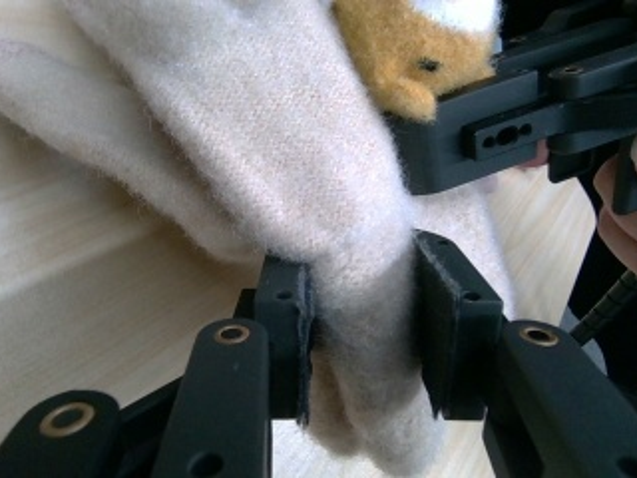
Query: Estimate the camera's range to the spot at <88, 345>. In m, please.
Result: 0.122 metres
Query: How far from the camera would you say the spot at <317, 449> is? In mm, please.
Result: 153 millimetres
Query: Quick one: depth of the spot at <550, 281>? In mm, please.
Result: 309 millimetres
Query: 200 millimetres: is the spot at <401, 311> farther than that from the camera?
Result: No
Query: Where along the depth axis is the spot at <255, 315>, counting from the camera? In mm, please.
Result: 73 millimetres
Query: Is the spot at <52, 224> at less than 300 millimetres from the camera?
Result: Yes
